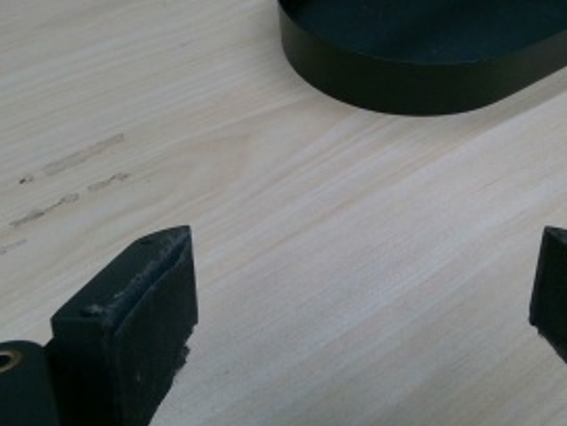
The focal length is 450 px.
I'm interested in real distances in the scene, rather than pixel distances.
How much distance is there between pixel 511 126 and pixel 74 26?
0.275 metres

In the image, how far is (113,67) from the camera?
0.276 meters

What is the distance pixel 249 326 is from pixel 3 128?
0.180 m

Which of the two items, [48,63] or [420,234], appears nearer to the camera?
[420,234]

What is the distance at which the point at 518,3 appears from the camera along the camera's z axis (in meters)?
0.272

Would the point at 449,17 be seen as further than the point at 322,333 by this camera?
Yes

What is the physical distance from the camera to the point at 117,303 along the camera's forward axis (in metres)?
0.069

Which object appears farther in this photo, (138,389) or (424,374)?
(424,374)

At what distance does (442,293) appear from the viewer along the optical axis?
171 mm

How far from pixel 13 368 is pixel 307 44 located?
20.9 centimetres

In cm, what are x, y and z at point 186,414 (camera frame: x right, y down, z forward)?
(-3.3, 6.9, 15.7)

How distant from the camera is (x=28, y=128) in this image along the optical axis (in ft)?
0.826

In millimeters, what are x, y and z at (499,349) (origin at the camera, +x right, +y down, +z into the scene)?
(78, 50, 156)

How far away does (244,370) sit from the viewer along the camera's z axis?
163 mm

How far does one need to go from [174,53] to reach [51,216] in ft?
0.403

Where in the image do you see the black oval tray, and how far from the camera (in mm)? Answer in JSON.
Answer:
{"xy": [465, 72], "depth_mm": 210}

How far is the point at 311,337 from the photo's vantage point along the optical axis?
0.549ft

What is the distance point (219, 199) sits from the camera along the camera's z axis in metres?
0.210
